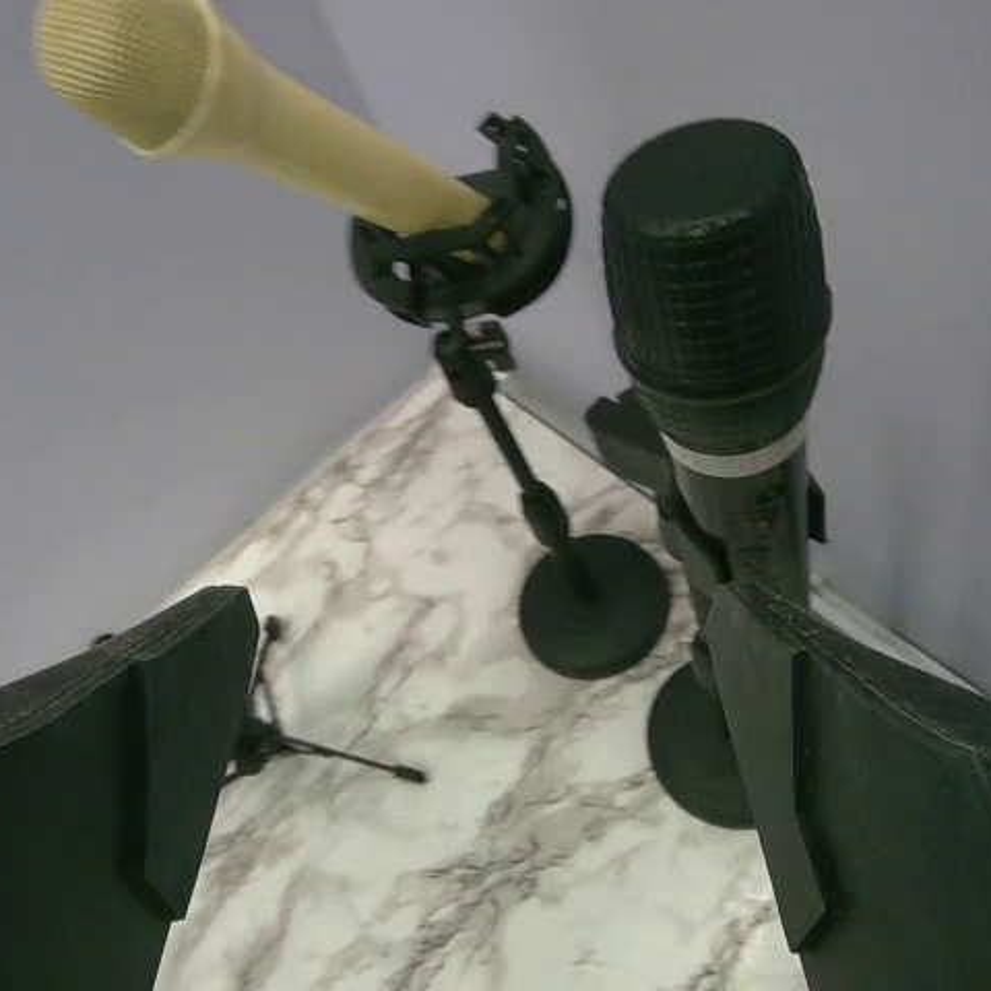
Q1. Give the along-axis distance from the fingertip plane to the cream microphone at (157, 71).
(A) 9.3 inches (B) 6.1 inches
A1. B

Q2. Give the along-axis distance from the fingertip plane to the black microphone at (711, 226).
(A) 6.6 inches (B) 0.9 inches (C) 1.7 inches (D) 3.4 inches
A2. C

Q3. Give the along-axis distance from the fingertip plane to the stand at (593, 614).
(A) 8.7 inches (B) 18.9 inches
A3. A

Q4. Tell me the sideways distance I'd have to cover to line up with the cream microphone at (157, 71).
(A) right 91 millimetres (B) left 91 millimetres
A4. B

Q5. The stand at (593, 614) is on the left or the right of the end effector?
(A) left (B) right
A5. B

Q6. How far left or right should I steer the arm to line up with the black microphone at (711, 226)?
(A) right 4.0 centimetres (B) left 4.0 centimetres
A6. A

